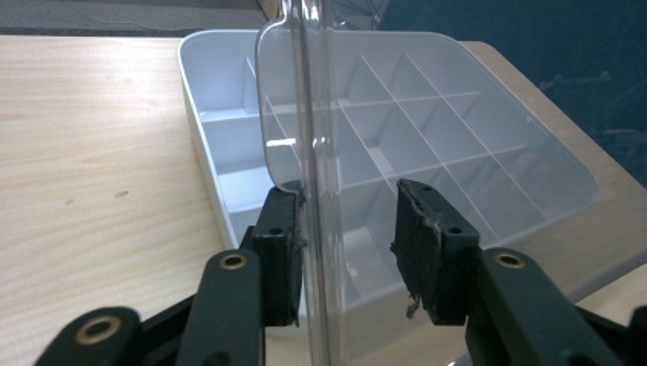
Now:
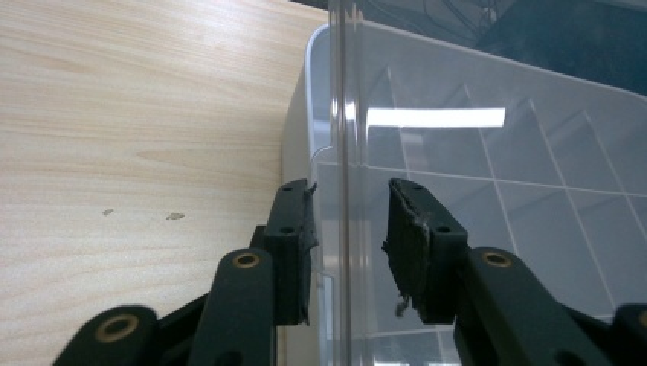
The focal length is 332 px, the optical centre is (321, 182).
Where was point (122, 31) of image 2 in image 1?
[46, 85]
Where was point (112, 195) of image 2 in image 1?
[69, 191]
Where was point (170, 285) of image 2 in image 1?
[129, 236]
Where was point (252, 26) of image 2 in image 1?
[149, 61]
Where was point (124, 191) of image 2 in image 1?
[78, 186]
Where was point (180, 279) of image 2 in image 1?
[137, 231]
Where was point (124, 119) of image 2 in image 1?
[65, 142]
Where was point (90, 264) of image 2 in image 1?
[65, 236]
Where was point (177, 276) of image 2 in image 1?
[134, 230]
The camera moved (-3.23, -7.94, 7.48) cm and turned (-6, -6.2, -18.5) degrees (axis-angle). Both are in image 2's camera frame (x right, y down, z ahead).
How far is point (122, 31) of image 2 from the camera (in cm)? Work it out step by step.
Match in image 1: (46, 85)
Lens distortion: small
Corrected for the turn = (46, 85) rotated by (6, 6.2, 18.5) degrees = (138, -21)
Disparity in y = -21 - 31 = -52 px
Pixels from centre = -21 - 182 = -203 px
Depth = (focal length · move down - pixels from centre · move ahead) / disparity = (332 · (-7.94) - (-203) · 7.48) / (-52) = (-2636.08 - (-1518.44)) / (-52) = -1117.64 / (-52) = 21.5 cm
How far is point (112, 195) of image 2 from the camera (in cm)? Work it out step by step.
Match in image 1: (69, 191)
Lens distortion: small
Corrected for the turn = (69, 191) rotated by (6, 6.2, 18.5) degrees = (133, 87)
Disparity in y = 87 - 195 = -108 px
Pixels from centre = 87 - 182 = -95 px
Depth = (focal length · move down - pixels from centre · move ahead) / disparity = (332 · (-7.94) - (-95) · 7.48) / (-108) = (-2636.08 - (-710.6)) / (-108) = -1925.48 / (-108) = 17.8 cm
